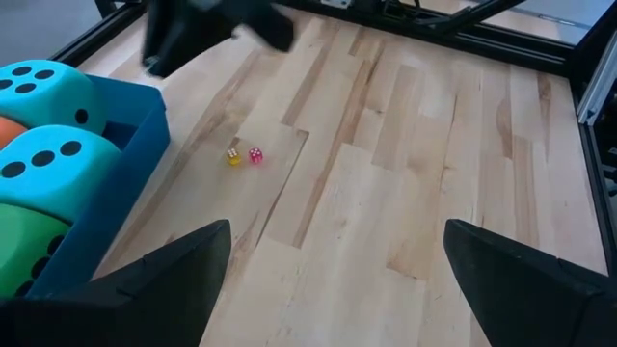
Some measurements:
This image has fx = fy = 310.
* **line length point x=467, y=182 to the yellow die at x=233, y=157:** 11 in
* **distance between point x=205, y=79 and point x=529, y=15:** 24 in
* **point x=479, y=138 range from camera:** 17 in
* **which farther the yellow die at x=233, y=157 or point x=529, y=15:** point x=529, y=15
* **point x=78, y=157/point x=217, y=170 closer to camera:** point x=78, y=157
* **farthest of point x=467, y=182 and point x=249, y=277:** point x=467, y=182
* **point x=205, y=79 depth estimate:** 18 in
